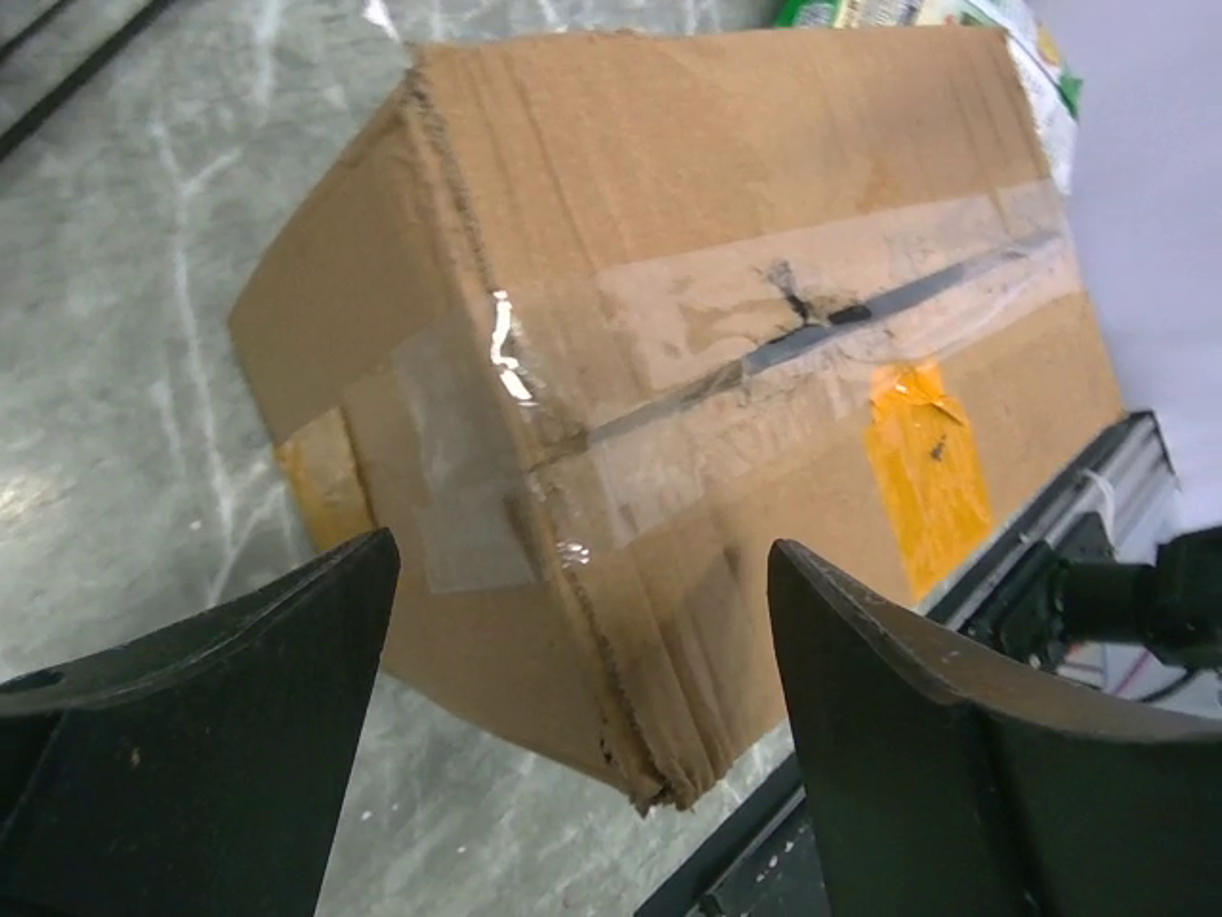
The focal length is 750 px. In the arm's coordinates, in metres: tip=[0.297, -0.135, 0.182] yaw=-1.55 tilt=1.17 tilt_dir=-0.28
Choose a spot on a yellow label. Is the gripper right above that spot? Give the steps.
Yellow label: pixel (919, 438)
Where the gripper would land: (578, 552)
Offset right in the picture ≈ 0.103 m
Offset up in the picture ≈ 0.036 m
Picture right, in the arm's axes = (cos(yaw), sin(yaw)) = (cos(-1.55), sin(-1.55)) = (0.021, -1.000)
Picture up, in the arm's axes = (-sin(yaw), cos(yaw)) = (1.000, 0.021)
Move = offset right * picture right + offset up * picture up = 0.103 * (0.021, -1.000) + 0.036 * (1.000, 0.021) = (0.038, -0.102) m
Target = tip + move = (0.297, -0.135) + (0.038, -0.102) = (0.335, -0.237) m
Distance to move = sqrt(0.038^2 + (-0.102)^2) = 0.109 m
Lined up (within 0.02 m)? 0.109 >= 0.02, so no
